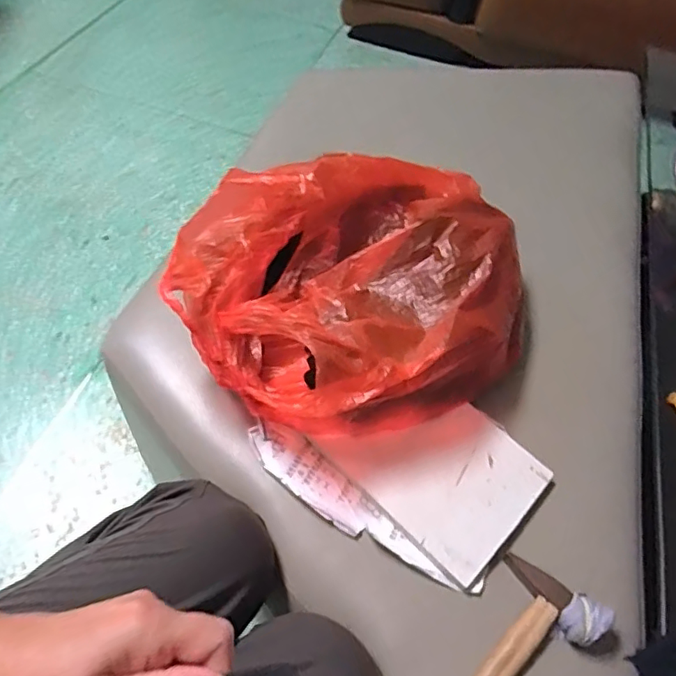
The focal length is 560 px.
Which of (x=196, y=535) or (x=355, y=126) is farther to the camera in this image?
(x=355, y=126)

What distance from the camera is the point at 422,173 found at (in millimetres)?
694

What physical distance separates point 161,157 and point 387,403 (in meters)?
1.123

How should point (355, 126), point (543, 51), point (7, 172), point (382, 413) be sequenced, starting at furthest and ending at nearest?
point (543, 51) → point (7, 172) → point (355, 126) → point (382, 413)

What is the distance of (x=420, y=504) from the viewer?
1.868 ft

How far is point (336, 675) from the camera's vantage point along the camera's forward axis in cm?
43.5

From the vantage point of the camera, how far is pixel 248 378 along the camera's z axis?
56.2 cm

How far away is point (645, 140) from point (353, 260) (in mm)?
870

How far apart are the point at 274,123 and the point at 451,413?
33.82 inches

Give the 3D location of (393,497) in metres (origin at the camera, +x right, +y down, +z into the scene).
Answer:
(0.057, 0.164, 0.574)

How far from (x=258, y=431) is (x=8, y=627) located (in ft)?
1.148

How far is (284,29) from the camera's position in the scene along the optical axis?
1.877m

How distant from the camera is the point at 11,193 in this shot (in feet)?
4.246

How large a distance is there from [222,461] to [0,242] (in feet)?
3.013

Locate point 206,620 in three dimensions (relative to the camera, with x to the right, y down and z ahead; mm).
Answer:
(-65, 140, 275)

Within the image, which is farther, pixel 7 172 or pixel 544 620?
pixel 7 172

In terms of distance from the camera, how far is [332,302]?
60.0cm

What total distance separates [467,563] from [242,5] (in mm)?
1926

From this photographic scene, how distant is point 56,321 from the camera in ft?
3.634

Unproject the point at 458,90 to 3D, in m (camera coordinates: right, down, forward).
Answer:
(0.245, -0.505, 1.134)

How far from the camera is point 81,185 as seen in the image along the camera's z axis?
4.409ft

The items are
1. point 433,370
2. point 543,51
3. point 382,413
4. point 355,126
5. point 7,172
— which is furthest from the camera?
point 543,51

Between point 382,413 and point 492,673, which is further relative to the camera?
point 382,413
